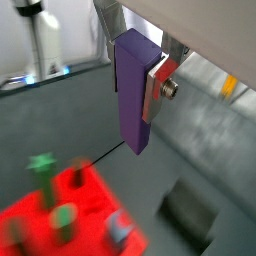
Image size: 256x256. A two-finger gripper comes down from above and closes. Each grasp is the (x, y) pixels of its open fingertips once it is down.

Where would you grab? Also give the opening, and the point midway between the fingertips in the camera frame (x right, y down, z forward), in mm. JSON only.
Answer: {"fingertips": [[34, 196], [53, 159]], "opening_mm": 70, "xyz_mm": [-153, 67, 296]}

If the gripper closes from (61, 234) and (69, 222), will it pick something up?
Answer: No

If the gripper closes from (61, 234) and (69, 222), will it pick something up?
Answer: No

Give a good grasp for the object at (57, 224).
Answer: [[48, 233], [79, 221]]

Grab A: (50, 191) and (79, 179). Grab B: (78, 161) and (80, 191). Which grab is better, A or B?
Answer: B

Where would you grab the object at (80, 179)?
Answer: [[64, 181], [90, 169]]

